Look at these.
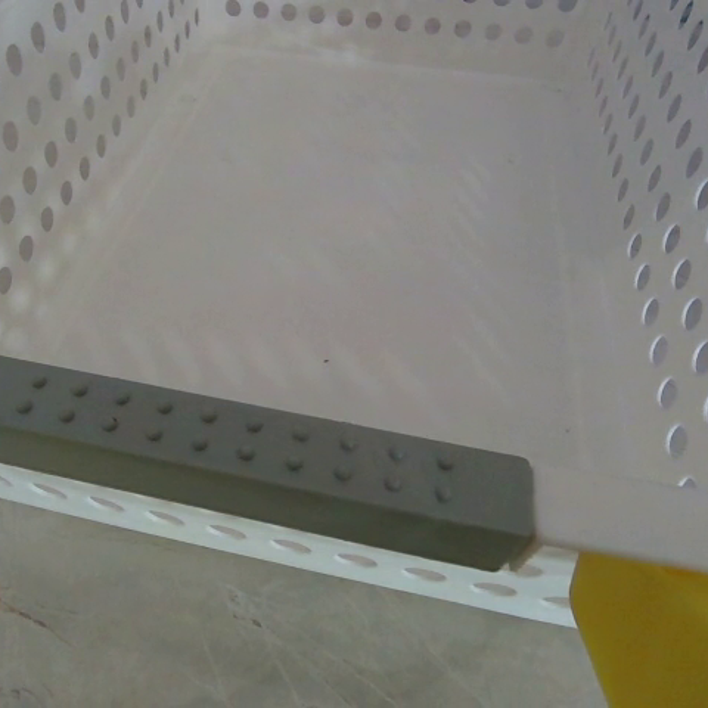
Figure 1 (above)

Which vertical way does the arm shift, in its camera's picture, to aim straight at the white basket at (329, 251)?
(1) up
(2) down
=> (1)
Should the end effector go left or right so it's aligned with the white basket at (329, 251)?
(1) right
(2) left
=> (1)
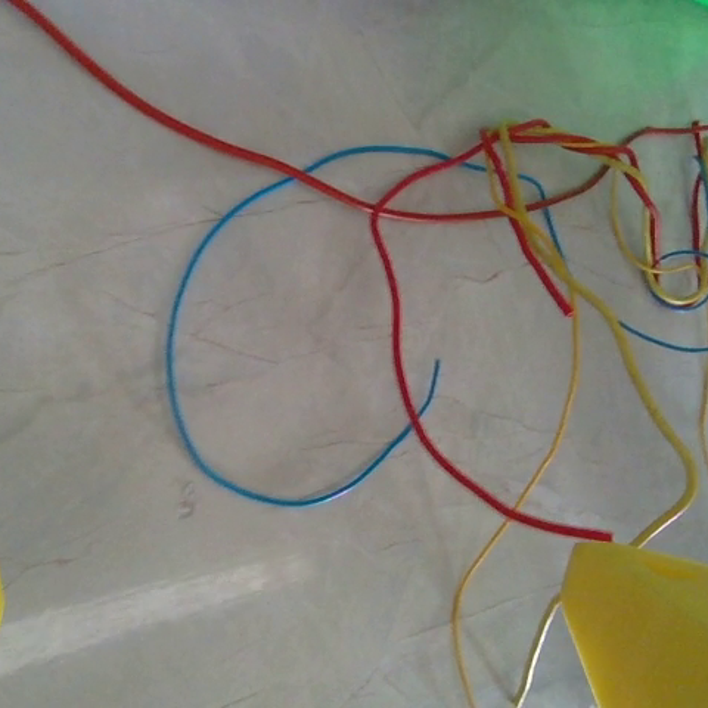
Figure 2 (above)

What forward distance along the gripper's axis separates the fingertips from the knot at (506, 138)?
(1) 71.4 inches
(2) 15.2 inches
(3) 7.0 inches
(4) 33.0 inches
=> (3)
